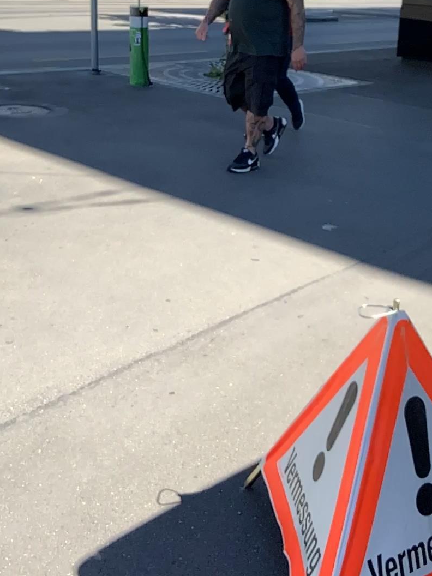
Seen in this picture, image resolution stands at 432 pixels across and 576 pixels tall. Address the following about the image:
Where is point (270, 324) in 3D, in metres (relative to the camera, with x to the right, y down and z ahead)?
(0.21, 0.14, 3.39)

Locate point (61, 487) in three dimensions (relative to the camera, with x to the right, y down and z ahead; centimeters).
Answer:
(-40, 52, 237)

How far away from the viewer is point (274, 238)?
435cm

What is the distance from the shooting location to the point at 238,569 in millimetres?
2110

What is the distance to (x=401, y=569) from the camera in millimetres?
1821

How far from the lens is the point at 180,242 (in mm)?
4191

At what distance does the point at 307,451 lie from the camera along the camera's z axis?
76.6 inches

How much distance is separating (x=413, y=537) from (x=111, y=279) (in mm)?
2132

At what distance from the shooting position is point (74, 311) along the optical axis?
3.38 meters

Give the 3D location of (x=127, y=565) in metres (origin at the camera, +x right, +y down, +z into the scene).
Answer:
(-0.21, 0.64, 2.11)

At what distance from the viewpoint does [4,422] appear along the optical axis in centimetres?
263

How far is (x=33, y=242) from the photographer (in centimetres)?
409

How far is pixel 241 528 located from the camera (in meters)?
2.24
